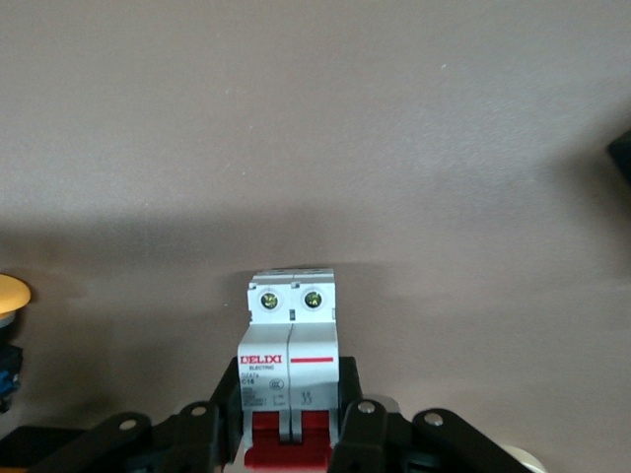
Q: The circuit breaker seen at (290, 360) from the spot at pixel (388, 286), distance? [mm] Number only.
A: 79
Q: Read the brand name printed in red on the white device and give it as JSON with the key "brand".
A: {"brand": "DELIXI"}
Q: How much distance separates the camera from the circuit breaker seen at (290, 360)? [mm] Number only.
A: 139
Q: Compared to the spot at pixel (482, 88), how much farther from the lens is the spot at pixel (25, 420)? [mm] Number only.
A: 31
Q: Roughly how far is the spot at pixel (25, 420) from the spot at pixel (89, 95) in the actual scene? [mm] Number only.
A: 186
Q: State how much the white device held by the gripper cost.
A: Can't tell from the photo.
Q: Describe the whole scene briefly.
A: A black gripper at the bottom of the view holds a white two-pole circuit breaker with red parts at its lower end, above a plain greyish-beige surface. Part of an object with a rounded yellow top shows at the left edge, and a dark object pokes in at the right edge.
